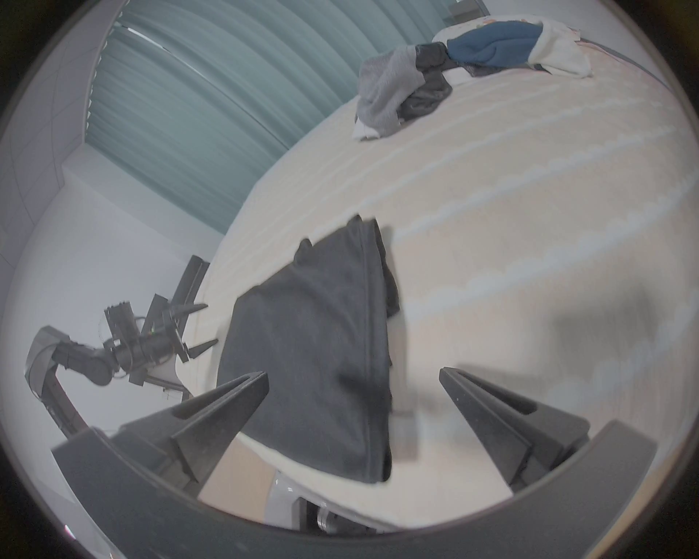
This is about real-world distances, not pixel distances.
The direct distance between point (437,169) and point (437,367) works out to 7.7 inches.
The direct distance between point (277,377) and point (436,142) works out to 13.2 inches.
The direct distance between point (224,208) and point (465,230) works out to 98.1 inches.
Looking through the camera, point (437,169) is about 7.0 inches away.
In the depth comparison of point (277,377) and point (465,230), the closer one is point (465,230).
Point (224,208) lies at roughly 74.7 inches from the camera.
